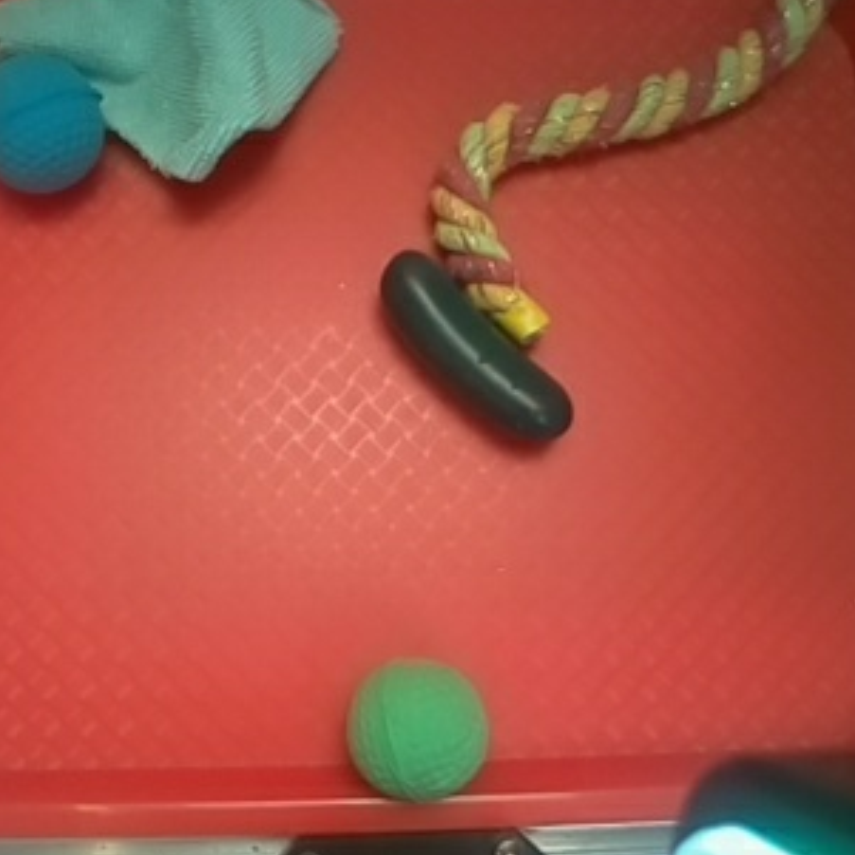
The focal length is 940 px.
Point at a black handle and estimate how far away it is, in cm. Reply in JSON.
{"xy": [472, 345], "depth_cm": 27.5}
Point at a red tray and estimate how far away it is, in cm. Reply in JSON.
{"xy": [44, 586], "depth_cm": 28.8}
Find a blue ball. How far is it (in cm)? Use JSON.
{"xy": [35, 120], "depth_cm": 26.4}
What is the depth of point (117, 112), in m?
0.297
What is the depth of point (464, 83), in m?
0.306
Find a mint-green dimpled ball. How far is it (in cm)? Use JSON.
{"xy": [416, 728], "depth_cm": 25.2}
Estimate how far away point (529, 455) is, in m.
0.296
